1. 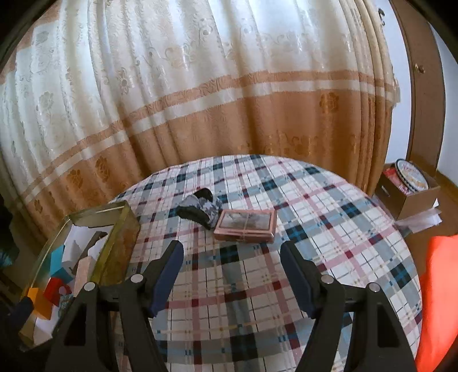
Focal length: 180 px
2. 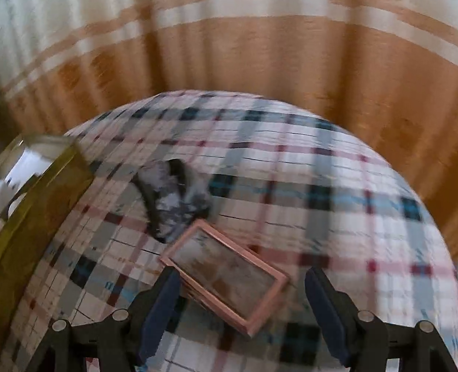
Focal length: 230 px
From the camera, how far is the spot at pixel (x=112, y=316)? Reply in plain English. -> 6.8 cm.
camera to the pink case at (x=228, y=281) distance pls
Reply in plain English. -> Maybe 11.6 cm.
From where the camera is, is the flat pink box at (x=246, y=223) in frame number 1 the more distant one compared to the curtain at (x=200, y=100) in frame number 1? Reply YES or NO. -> NO.
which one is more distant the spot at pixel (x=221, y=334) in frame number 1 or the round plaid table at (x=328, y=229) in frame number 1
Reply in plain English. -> The round plaid table at (x=328, y=229) in frame number 1.
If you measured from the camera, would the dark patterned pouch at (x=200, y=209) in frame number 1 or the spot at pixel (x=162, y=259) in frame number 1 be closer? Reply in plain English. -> Looks like the spot at pixel (x=162, y=259) in frame number 1.
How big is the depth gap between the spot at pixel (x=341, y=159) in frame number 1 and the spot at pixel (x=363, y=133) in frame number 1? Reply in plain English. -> It's 11.3 cm farther away.
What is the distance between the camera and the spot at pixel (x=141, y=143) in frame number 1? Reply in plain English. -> It's roughly 43.8 cm from the lens.
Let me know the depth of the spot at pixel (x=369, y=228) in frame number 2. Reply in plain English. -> It's about 13.8 cm away.
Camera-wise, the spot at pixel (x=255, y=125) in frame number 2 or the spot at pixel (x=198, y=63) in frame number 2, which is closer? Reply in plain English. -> The spot at pixel (x=255, y=125) in frame number 2 is the nearer one.
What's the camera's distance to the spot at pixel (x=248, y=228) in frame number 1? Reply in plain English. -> The depth is 20.1 cm.
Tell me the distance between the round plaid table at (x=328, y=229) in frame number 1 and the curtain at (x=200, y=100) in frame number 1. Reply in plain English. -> Just about 39.3 cm.
